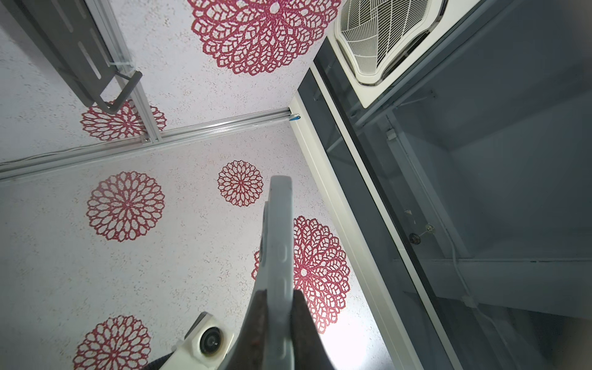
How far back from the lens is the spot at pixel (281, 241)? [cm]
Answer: 8.5 centimetres.
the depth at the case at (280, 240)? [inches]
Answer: 3.4 inches, roughly.
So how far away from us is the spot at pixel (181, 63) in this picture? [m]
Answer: I'd estimate 0.512 metres.
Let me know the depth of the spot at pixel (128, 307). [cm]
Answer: Estimated at 58.2 centimetres.
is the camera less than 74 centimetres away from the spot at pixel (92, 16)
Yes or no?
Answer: yes
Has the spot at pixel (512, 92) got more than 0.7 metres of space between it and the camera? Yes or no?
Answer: yes
